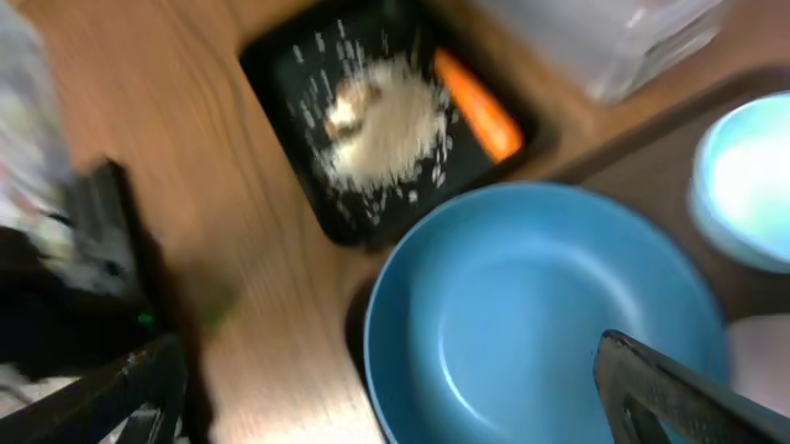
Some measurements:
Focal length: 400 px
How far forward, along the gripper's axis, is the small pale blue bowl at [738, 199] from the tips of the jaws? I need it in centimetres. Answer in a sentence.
The forward offset of the small pale blue bowl at [738, 199] from the gripper's fingertips along the gripper's pointing direction is 19.3 cm.
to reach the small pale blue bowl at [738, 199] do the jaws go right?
yes
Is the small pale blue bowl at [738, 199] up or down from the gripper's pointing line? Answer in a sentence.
In the gripper's frame, the vertical direction toward the small pale blue bowl at [738, 199] is down.
